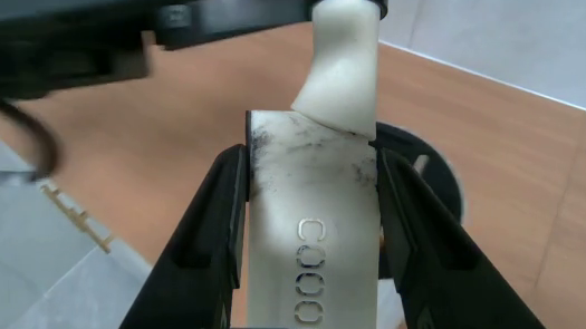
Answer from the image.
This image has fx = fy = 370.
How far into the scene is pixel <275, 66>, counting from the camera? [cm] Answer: 71.7 centimeters
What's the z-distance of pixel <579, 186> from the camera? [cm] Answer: 50.2 centimeters
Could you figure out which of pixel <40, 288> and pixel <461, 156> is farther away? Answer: pixel <40, 288>
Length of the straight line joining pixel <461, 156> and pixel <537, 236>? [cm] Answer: 14.5 centimeters
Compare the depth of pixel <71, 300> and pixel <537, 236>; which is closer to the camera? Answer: pixel <537, 236>
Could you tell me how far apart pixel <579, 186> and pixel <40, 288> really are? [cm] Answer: 143.2 centimeters
